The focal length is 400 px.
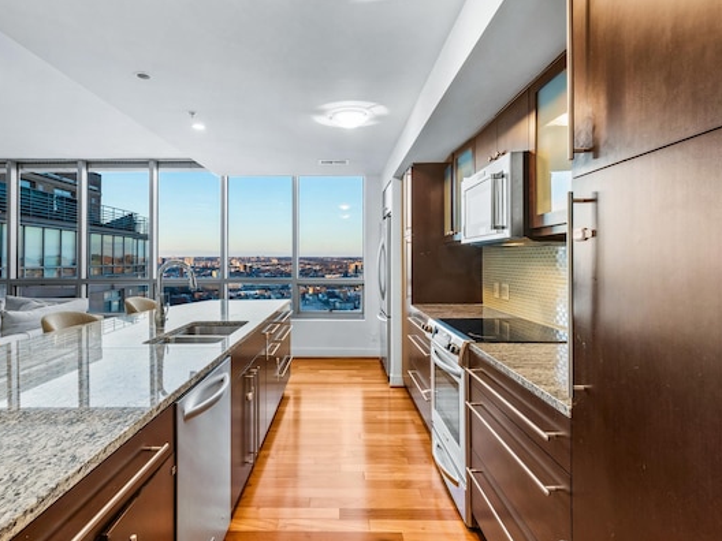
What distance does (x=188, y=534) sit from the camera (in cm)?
130

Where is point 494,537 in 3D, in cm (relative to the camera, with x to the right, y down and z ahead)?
(54, 109, 172)

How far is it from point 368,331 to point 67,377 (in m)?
4.51

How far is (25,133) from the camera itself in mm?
4147

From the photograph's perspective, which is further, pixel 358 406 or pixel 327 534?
pixel 358 406

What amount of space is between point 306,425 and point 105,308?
4.09 metres

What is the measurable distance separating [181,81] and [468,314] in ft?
8.05

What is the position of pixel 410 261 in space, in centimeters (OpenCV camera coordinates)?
(44, -8, 367)

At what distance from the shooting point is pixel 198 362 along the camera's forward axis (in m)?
1.50

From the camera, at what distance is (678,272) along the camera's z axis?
731mm

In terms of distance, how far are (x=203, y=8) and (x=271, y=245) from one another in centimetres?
411

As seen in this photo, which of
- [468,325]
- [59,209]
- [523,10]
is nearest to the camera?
[523,10]

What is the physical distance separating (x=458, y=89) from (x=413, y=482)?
2209 millimetres

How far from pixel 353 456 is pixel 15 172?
6.18m

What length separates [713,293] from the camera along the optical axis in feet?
2.18

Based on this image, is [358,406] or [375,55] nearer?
[375,55]

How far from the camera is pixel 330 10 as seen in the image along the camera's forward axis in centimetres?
180

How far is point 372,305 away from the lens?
221 inches

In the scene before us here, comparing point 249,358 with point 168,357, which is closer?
point 168,357

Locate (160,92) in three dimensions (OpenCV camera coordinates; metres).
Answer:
(-1.33, -1.18, 2.56)

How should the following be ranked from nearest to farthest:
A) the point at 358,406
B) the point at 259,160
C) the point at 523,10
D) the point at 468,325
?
the point at 523,10 → the point at 468,325 → the point at 358,406 → the point at 259,160

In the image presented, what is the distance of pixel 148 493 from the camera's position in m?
1.03

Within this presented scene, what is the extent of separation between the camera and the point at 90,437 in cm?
83
